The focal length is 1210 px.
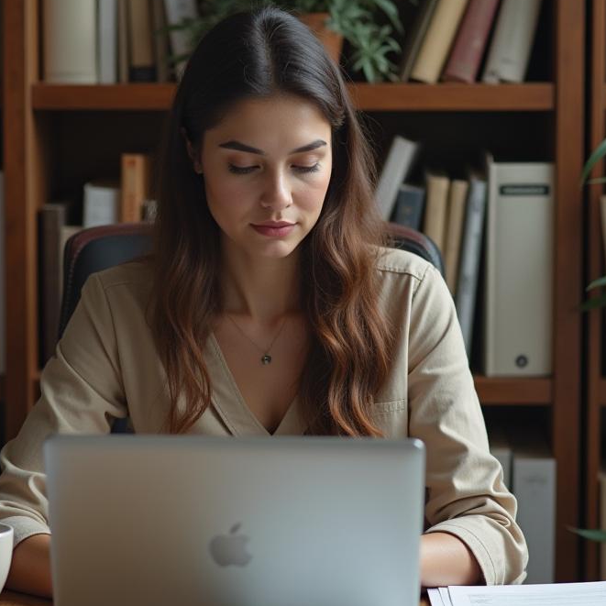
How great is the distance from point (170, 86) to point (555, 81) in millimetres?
710

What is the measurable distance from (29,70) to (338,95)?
0.86 metres

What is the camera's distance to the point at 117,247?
1.81m

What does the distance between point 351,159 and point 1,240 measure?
0.89 meters

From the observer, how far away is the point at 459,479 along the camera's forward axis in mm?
1486

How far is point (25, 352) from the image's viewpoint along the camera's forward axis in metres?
2.29

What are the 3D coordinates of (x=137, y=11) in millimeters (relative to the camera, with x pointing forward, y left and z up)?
(2327, 318, 561)

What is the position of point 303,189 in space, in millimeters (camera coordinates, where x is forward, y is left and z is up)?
(1540, -1, 144)

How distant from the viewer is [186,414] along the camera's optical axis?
162 cm

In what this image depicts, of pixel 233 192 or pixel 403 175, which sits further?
pixel 403 175

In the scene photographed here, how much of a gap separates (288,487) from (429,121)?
1.69 m

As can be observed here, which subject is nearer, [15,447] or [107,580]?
[107,580]

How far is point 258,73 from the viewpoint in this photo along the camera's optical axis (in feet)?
5.07

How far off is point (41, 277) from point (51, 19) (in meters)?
0.49

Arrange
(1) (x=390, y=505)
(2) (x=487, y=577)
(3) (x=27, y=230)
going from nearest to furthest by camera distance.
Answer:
(1) (x=390, y=505), (2) (x=487, y=577), (3) (x=27, y=230)

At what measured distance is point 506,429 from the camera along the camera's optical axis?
2505mm

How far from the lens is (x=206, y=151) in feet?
5.22

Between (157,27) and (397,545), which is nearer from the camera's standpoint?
(397,545)

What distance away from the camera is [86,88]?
7.47 ft

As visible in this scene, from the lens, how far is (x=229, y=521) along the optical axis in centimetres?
97

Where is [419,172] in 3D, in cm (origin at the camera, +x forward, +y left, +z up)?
(252, -24, 27)

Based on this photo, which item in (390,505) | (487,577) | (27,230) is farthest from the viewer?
(27,230)

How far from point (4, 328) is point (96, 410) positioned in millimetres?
774
